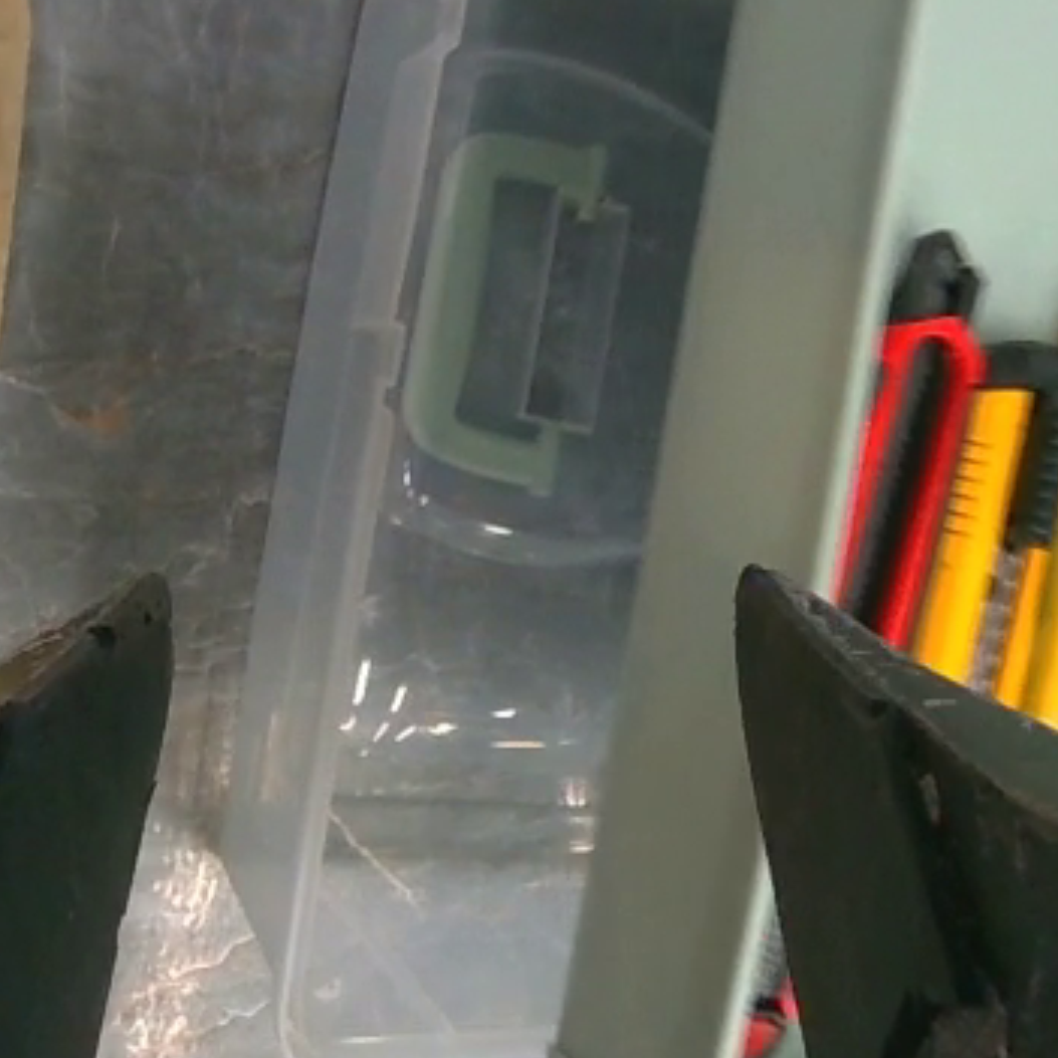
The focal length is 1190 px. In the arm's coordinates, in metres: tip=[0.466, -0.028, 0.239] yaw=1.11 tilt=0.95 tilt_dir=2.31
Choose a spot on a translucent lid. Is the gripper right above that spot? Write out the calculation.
Translucent lid: pixel (390, 628)
Going straight down, the gripper lands at: (106, 514)
Error right in the image ≈ 0.092 m
Error up in the image ≈ -0.040 m
Image right, in the arm's axes = (cos(yaw), sin(yaw)) = (cos(1.11), sin(1.11)) = (0.445, 0.896)
Image up, in the arm's axes = (-sin(yaw), cos(yaw)) = (-0.896, 0.445)
Move = error right × image right + error up × image up = 0.092 × (0.445, 0.896) + (-0.040) × (-0.896, 0.445) = (0.077, 0.065) m
Target = tip + move = (0.466, -0.028) + (0.077, 0.065) = (0.543, 0.037) m
Length of the move = √(0.077² + 0.065²) = 0.101 m
Lined up (within 0.02 m)? 0.101 ≥ 0.02, so no
